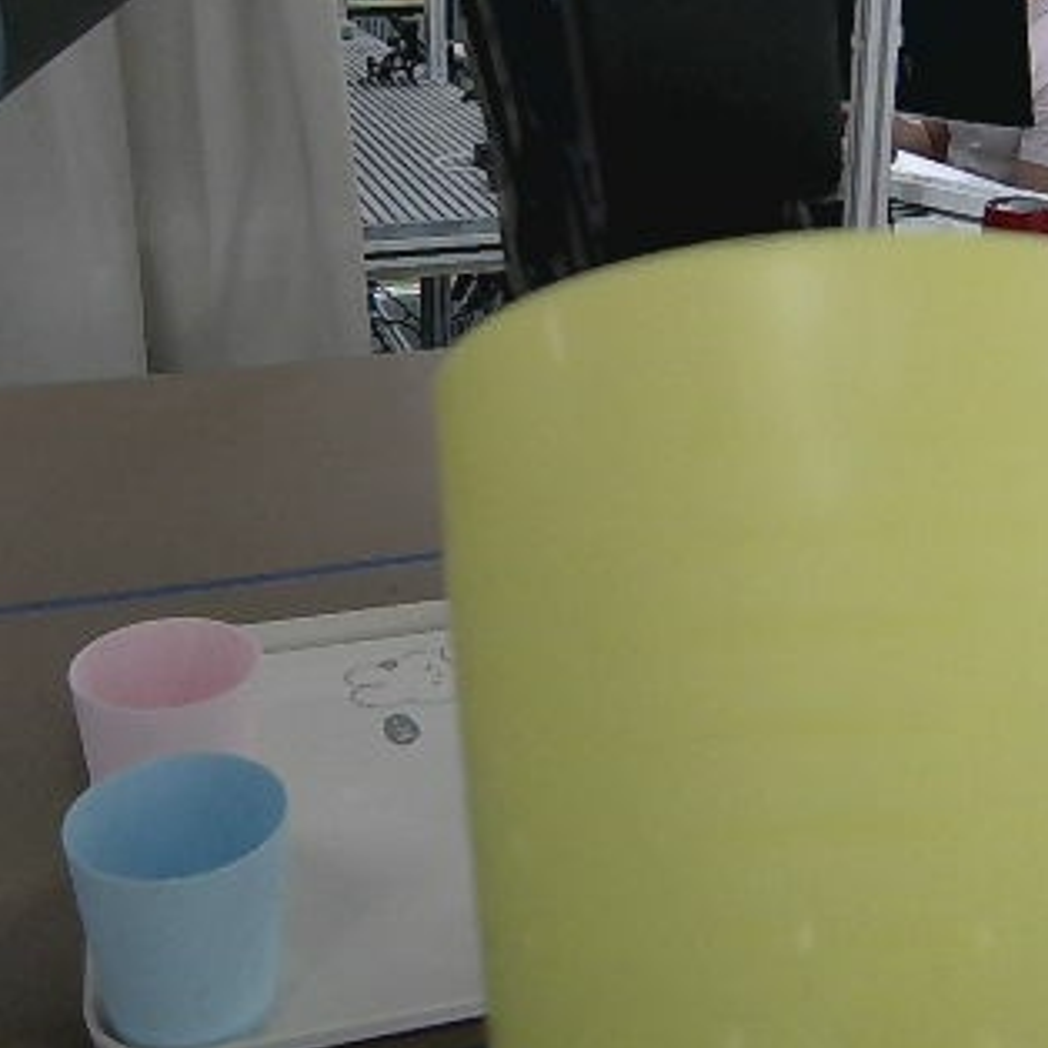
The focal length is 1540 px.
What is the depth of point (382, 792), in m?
0.695
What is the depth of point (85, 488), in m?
1.032
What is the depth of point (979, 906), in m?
0.109
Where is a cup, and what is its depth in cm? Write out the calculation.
Position in the image: (178, 839)
Edge pixels: (78, 902), (282, 902)
Span in pixels = 282 − 78 = 204 px
True span ≈ 6.8 cm
Depth = focal length × true span ÷ span in pixels = 1540 × 6.8 ÷ 204 = 51.3 cm
